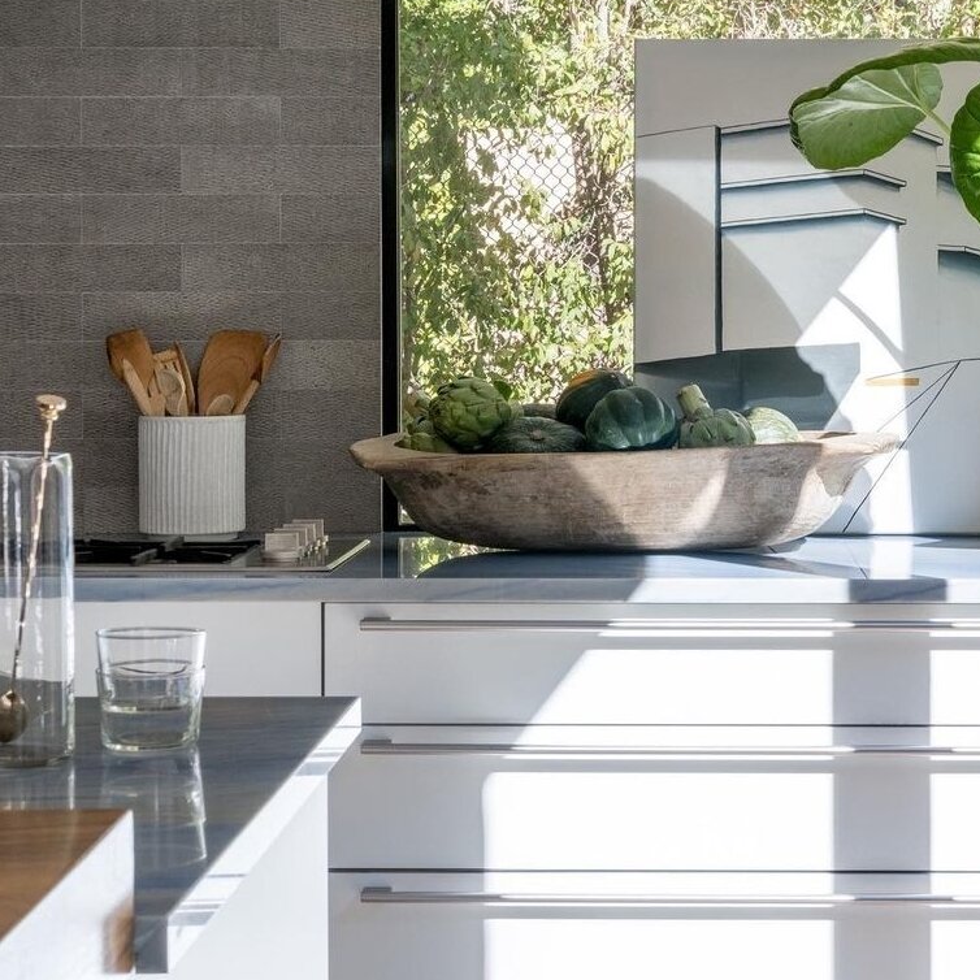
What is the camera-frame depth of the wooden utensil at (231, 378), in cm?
294.9
